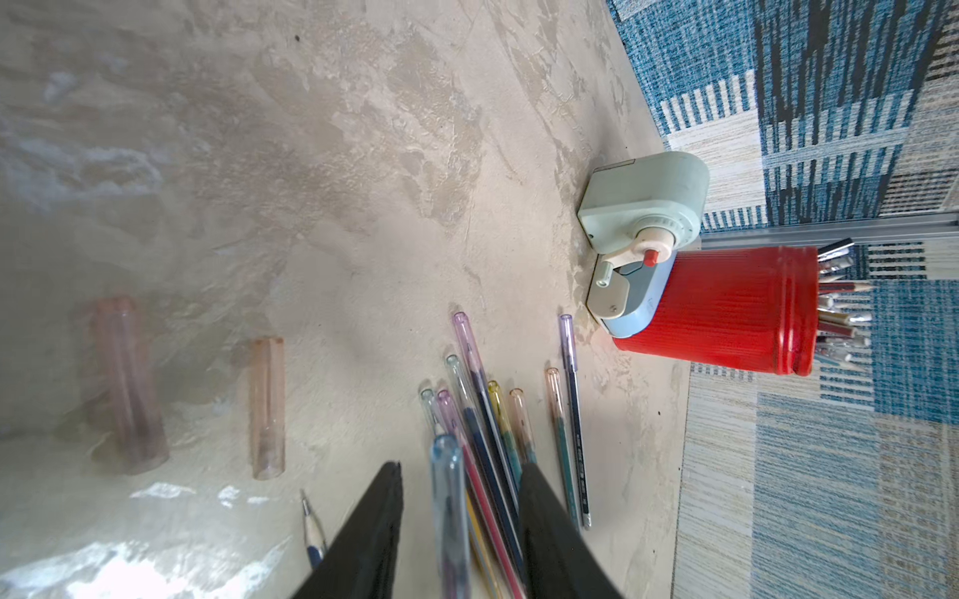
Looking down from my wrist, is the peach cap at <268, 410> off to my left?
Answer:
Yes.
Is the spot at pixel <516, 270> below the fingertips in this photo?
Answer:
No.
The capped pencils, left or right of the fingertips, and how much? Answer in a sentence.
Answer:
The lateral shift required before the jaws line up with the capped pencils is 5 millimetres right.
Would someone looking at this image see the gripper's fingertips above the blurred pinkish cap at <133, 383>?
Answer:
No.
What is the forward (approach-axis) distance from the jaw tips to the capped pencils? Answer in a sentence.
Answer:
The axial distance from the jaws to the capped pencils is 94 millimetres.
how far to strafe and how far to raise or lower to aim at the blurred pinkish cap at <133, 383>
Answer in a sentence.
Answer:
Depth aside, aligning with the blurred pinkish cap at <133, 383> needs a move of 98 millimetres left and 21 millimetres up.
